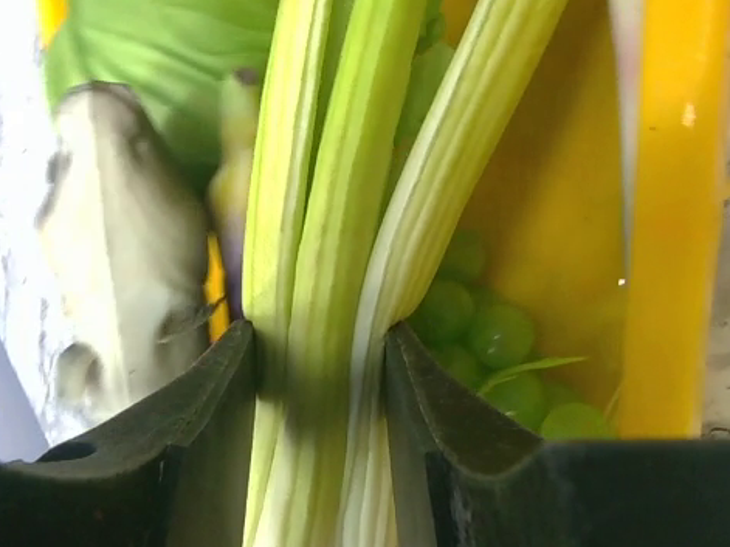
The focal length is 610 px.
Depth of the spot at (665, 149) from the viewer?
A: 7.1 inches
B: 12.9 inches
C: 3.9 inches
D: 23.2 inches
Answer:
C
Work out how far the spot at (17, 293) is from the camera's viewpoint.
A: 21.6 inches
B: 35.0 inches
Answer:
A
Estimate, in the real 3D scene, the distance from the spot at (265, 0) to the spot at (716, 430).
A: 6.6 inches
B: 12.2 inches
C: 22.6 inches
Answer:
A
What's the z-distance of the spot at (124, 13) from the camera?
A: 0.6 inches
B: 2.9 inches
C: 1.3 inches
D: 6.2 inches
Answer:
D
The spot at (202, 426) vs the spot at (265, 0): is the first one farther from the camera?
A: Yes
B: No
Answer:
B
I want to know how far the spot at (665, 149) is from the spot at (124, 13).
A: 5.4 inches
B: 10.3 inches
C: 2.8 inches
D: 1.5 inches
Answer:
A
